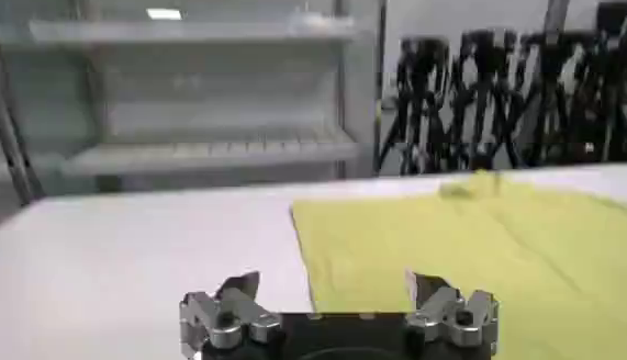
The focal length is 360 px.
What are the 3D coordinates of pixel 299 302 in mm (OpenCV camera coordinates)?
(-15, 127, 371)

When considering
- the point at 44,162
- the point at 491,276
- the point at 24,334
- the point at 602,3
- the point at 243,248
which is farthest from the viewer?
the point at 602,3

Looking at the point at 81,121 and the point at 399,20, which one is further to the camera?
the point at 399,20

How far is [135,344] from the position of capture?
1.044 ft

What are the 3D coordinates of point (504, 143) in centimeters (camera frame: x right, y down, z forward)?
(77.6, -14.9, 147.5)

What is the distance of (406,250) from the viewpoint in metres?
0.460

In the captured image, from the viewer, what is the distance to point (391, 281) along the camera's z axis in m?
0.401

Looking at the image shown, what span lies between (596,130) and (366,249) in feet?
4.703

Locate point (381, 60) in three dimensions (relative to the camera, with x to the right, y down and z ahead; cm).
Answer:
(18.4, -32.1, 98.8)

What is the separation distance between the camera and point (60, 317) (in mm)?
350

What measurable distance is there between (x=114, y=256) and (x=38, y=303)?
9.7 centimetres

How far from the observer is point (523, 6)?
1.682 meters

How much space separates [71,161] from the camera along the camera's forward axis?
3.504 feet

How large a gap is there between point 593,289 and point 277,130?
112.2 centimetres

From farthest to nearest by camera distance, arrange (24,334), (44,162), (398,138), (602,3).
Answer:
(602,3), (398,138), (44,162), (24,334)

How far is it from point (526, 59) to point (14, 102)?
174.0 cm

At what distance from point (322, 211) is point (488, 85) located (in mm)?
1045

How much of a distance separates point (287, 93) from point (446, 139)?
632mm

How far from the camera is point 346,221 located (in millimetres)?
539

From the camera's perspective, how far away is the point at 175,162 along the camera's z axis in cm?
106.3

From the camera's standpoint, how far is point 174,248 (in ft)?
1.549

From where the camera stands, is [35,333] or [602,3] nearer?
[35,333]

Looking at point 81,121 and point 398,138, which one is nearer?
point 81,121
